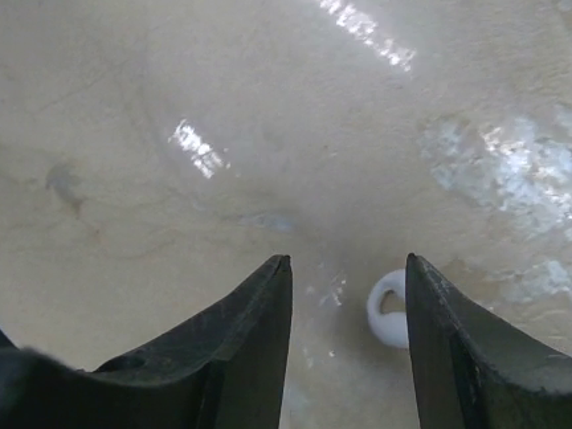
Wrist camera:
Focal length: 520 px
viewer distance to the surface at (x=212, y=424) (inches) = 2.6
the surface at (x=44, y=397) depth (inches) = 1.5
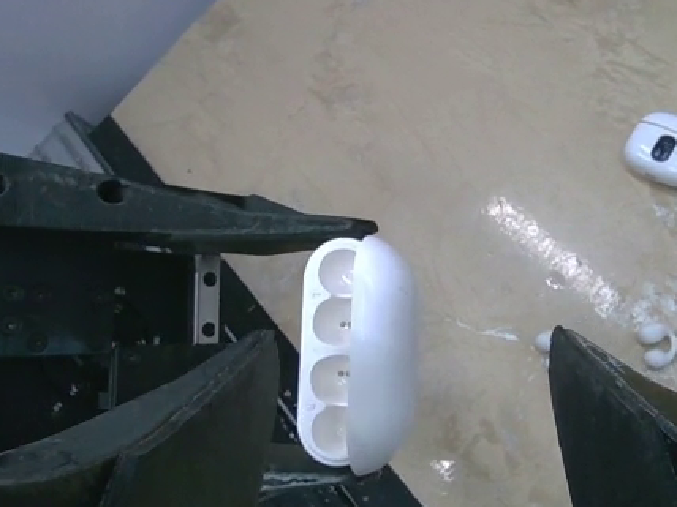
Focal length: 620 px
viewer distance to the surface at (x=179, y=468) (inches) = 3.5
the surface at (x=375, y=310) depth (inches) = 6.5
